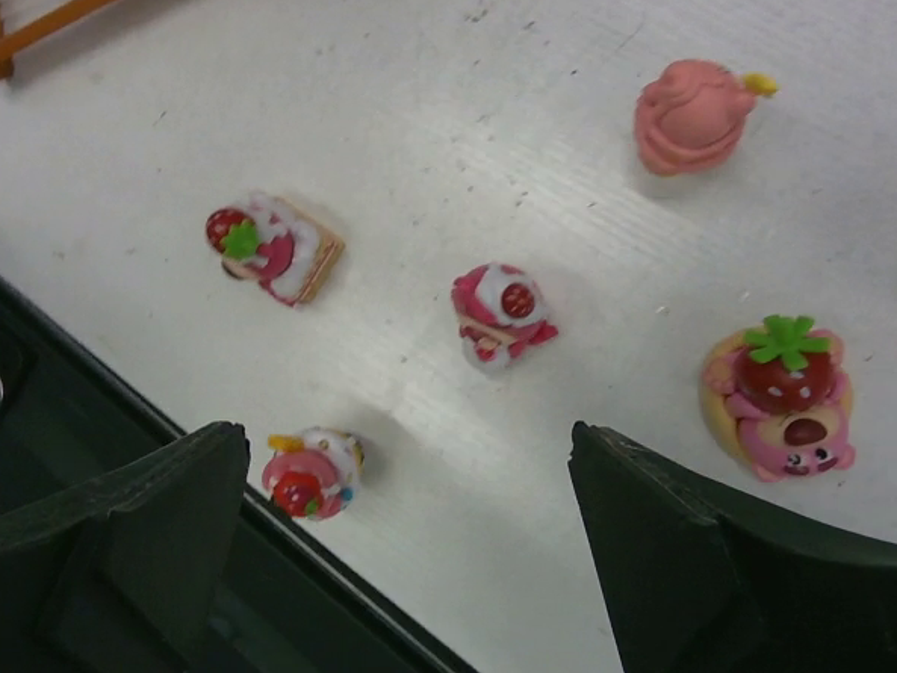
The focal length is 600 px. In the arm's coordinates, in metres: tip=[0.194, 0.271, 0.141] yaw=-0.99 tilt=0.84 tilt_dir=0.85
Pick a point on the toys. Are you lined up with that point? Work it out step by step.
Toys: at (501, 315)
Where the gripper would land if it went straight down: (476, 360)
Error right in the picture ≈ 0.015 m
Error up in the picture ≈ 0.021 m
Picture right, in the arm's axes = (cos(yaw), sin(yaw)) = (cos(-0.99), sin(-0.99)) = (0.549, -0.836)
Picture up, in the arm's axes = (-sin(yaw), cos(yaw)) = (0.836, 0.549)
Move = error right × picture right + error up × picture up = 0.015 × (0.549, -0.836) + 0.021 × (0.836, 0.549) = (0.026, -0.001) m
Goal = tip + move = (0.194, 0.271) + (0.026, -0.001) = (0.220, 0.270) m
Distance to move = √(0.026² + (-0.001)²) = 0.026 m
Lined up (within 0.02 m)? 0.026 ≥ 0.02, so no
